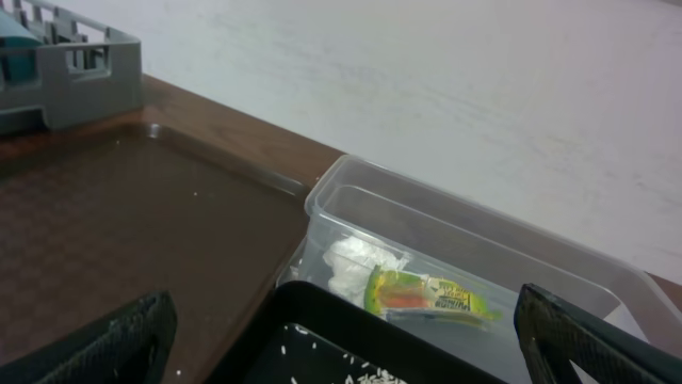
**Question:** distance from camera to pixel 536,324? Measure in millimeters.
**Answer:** 82

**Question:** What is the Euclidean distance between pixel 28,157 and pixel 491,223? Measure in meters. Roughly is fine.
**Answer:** 0.49

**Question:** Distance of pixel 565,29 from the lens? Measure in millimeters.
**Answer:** 468

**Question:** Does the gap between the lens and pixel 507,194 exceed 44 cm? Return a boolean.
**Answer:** true

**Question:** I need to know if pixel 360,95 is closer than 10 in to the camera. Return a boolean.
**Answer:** false

